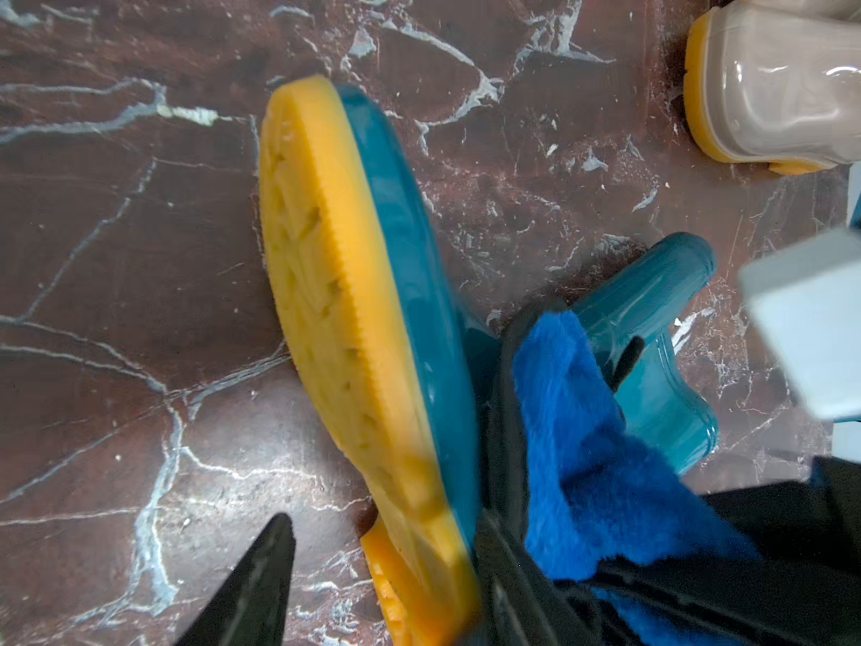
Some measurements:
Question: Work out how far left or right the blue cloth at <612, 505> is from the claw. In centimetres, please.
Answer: Right by 7.0 cm.

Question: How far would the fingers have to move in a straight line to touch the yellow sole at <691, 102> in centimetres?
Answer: 34.0 cm.

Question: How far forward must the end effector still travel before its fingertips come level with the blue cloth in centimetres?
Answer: 1.2 cm.

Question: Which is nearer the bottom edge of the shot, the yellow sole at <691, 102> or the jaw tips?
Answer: The jaw tips.

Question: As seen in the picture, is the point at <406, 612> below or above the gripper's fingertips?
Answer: Below.

